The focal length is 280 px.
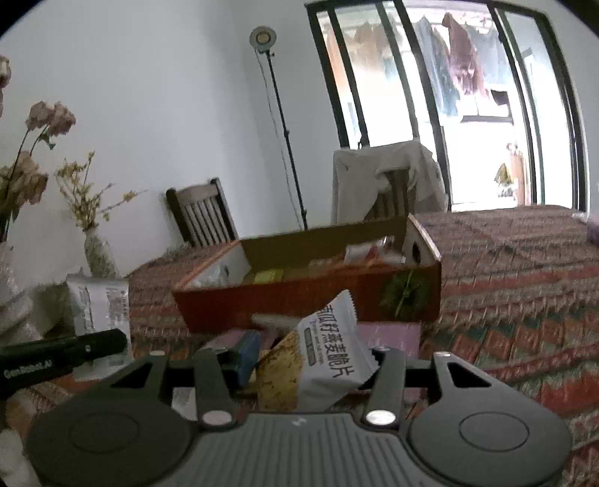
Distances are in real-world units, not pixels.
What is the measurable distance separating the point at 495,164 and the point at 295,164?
2.930 meters

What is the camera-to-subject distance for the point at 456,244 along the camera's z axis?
0.466m

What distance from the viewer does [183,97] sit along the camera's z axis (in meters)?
1.065

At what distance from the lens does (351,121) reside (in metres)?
1.896

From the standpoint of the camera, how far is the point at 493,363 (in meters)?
0.196

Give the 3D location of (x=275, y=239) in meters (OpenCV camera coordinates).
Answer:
(-0.048, -0.058, 0.523)

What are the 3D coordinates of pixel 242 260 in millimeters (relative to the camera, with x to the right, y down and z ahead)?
(-113, -20, 537)

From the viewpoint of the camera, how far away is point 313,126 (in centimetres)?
185.6

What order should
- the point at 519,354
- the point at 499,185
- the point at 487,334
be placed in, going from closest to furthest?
1. the point at 519,354
2. the point at 487,334
3. the point at 499,185

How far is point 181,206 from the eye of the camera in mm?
988

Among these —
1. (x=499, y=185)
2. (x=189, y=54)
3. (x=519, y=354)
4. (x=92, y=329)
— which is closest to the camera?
(x=92, y=329)

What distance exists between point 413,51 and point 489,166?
2.225 meters

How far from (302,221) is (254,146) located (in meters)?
0.660

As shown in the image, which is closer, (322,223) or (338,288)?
(338,288)

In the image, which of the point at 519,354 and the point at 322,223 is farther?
the point at 322,223

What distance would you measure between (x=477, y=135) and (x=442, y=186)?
9.163ft

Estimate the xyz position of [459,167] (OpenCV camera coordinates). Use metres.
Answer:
(2.046, -1.330, 3.004)

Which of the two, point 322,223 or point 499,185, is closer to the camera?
point 322,223

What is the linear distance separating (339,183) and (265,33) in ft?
4.004

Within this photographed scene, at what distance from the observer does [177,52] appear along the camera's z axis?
0.968m

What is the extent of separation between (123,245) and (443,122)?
8.421ft

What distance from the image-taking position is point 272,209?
207.6 centimetres

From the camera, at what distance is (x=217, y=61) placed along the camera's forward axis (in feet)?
4.437
